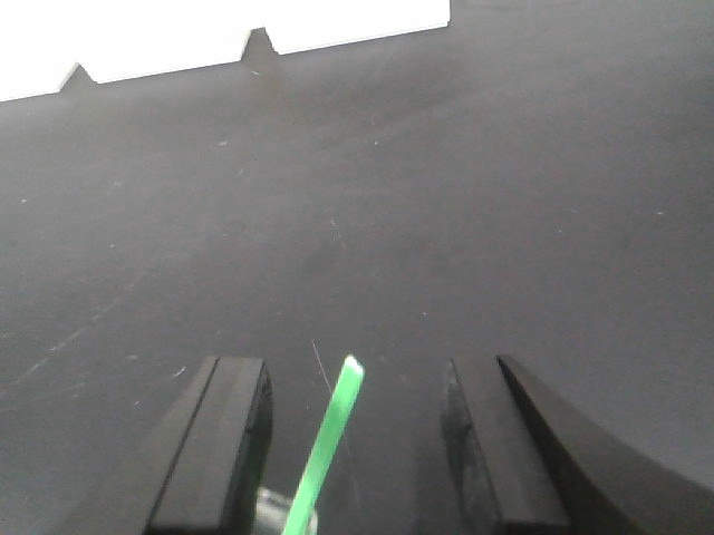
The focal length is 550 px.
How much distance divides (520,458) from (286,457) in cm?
13.9

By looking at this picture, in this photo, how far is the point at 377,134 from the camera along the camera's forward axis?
1.053 feet

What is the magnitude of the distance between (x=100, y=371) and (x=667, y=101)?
0.306m

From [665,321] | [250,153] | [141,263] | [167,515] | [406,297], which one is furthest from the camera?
[250,153]

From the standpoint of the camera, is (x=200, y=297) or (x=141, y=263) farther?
(x=141, y=263)

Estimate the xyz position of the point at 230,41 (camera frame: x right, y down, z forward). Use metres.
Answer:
(-0.093, -0.154, 0.406)

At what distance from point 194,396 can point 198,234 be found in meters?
0.211

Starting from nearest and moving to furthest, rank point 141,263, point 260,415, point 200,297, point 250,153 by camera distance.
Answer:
1. point 260,415
2. point 200,297
3. point 141,263
4. point 250,153

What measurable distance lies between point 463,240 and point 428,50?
0.173 m

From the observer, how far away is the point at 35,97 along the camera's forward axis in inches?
17.99

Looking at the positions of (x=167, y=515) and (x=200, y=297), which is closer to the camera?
(x=167, y=515)

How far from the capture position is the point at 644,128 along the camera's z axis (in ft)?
0.904

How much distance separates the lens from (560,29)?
351 mm

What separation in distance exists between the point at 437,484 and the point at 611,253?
120mm

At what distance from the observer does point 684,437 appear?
7.05 inches

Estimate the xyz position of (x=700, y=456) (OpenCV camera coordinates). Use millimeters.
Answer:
(108, 65, 174)

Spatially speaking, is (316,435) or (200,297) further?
(200,297)

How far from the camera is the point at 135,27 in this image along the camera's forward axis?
399 millimetres

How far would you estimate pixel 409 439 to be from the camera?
0.649 feet

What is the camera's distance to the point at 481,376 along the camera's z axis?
0.332 feet

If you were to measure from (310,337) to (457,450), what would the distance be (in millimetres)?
144

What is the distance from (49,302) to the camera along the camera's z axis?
28.8 centimetres

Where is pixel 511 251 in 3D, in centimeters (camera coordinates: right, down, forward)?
(6.8, 0.0, 24.3)
